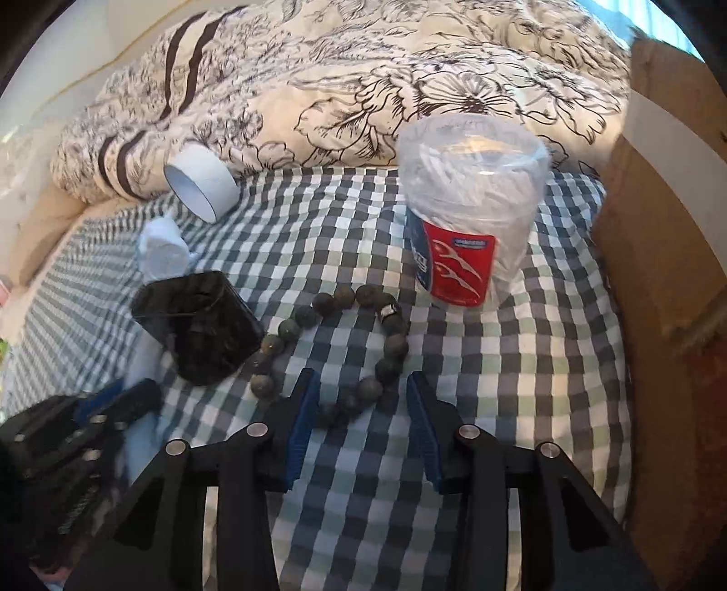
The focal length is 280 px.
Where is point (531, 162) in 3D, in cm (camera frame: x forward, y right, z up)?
(7.8, 6.1, 5.2)

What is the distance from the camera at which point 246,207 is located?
22.5cm

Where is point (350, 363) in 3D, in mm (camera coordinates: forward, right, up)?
(131, -6, -27)

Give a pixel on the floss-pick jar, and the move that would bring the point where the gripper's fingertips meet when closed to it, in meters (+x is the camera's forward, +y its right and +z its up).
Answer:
(468, 218), offset (-0.036, 0.037, 0.068)

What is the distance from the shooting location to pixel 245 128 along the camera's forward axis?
0.220 metres

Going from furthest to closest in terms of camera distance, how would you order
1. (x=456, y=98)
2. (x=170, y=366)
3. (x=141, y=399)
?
(x=456, y=98)
(x=170, y=366)
(x=141, y=399)

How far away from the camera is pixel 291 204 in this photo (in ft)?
0.690

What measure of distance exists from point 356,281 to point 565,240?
0.145m

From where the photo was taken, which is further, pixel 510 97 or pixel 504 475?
pixel 510 97

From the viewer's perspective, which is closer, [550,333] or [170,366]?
[550,333]

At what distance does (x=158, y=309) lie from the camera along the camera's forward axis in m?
0.114

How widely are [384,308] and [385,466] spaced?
0.251 ft

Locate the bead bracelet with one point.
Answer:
(346,346)

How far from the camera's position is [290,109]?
8.23 inches

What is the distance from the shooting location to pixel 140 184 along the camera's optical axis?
0.271 meters

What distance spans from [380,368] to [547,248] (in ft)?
0.430

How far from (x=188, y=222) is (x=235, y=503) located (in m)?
0.282

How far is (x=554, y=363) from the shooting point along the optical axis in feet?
0.358

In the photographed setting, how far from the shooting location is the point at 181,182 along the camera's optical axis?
0.716 feet
